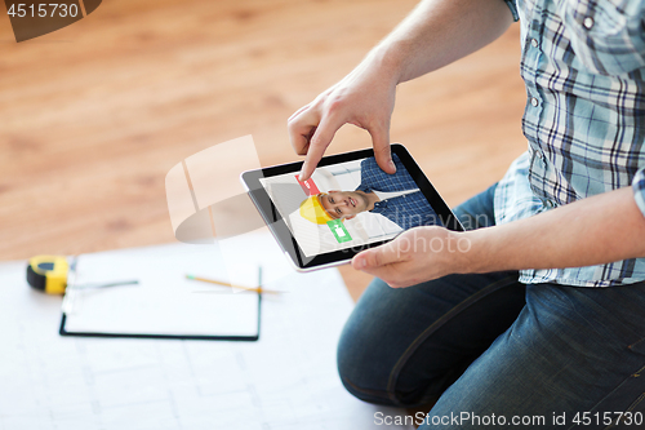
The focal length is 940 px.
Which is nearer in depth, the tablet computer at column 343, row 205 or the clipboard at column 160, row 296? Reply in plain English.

For the tablet computer at column 343, row 205 versus the clipboard at column 160, row 296, closer to the camera is the tablet computer.

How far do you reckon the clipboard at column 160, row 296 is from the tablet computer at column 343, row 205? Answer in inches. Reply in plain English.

The actual distance between the clipboard at column 160, row 296 and the tablet computer at column 343, row 205 is close to 17.5 inches.

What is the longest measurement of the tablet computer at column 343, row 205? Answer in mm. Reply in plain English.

The object referred to as the tablet computer at column 343, row 205 is roughly 229 millimeters long.

